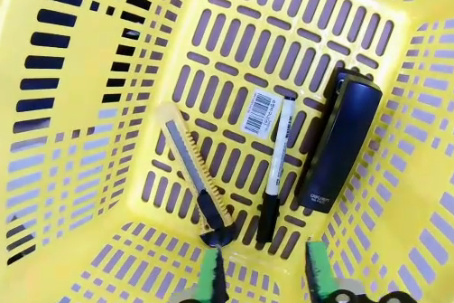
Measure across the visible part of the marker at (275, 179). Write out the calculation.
True span ≈ 13.3 cm
Opposite edges: (264, 242), (290, 97)
Span in the image = √((290 − 264)² + (242 − 97)²) = 147 px
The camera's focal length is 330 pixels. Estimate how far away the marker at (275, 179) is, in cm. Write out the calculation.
Distance = focal length × true span ÷ span in the image = 330 × 13.3 ÷ 147 = 29.9 cm
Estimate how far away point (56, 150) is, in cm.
18.5
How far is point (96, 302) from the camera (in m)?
0.213
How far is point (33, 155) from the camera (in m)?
0.166
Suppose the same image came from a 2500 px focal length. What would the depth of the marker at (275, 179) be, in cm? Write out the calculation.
Distance = focal length × true span ÷ span in the image = 2500 × 13.3 ÷ 147 = 226.2 cm
